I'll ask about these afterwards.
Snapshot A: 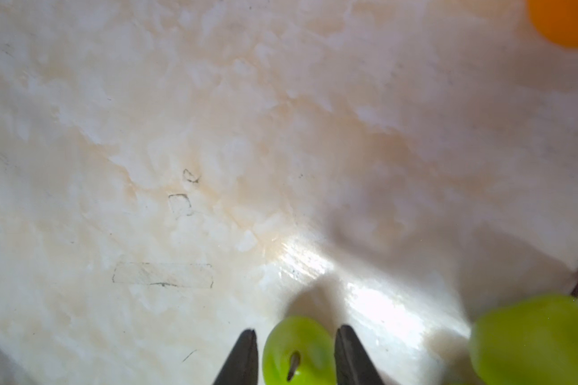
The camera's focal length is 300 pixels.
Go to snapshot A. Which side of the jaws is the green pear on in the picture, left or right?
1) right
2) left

1

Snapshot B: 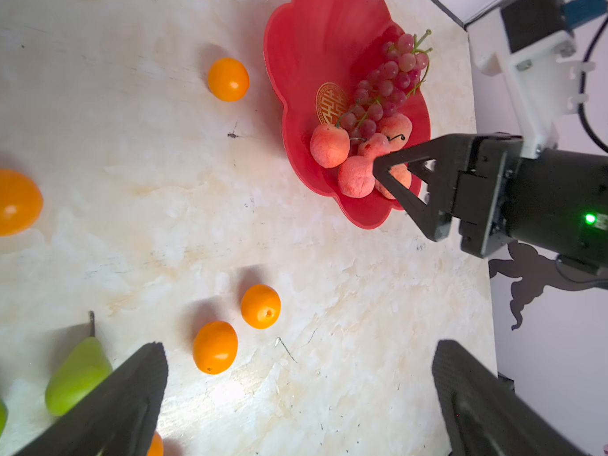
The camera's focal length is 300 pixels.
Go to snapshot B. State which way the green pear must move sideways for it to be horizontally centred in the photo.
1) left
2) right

2

